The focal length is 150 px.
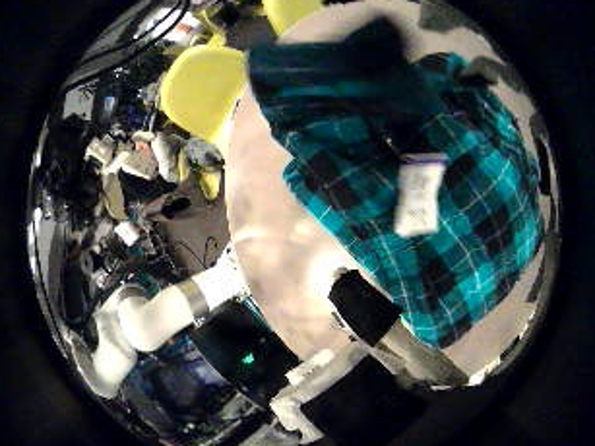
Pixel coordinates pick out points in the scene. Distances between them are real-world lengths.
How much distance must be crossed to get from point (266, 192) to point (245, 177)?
51 mm

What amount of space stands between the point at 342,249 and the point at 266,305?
0.198 metres

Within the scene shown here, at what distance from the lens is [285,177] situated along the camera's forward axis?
174mm

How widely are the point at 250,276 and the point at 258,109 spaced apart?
0.959ft

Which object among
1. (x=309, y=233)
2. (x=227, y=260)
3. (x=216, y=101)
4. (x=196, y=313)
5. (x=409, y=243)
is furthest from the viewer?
(x=216, y=101)

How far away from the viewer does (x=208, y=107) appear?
0.513 metres

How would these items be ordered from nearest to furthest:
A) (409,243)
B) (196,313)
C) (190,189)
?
(409,243)
(196,313)
(190,189)

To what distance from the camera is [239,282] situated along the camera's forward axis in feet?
1.156

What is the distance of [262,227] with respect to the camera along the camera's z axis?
22.4 cm

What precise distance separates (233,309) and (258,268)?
0.324 m

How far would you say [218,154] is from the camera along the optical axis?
3.477 feet

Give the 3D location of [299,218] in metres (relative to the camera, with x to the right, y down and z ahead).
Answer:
(0.003, -0.006, 0.191)

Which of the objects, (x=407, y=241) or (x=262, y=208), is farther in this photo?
(x=262, y=208)

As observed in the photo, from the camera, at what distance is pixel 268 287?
0.249 m

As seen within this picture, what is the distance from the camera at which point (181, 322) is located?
0.211 meters

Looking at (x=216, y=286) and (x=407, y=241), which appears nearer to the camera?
(x=407, y=241)

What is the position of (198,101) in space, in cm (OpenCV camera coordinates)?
(-46.0, -56.3, 45.8)

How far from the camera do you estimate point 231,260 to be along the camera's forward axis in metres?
0.361

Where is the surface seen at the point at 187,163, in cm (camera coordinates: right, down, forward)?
(-94.8, -50.2, 100.2)

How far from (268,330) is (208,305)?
0.699 feet

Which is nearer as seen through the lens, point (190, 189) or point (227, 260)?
point (227, 260)

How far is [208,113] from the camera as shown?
1.756 ft

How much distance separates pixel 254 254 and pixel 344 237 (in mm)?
160
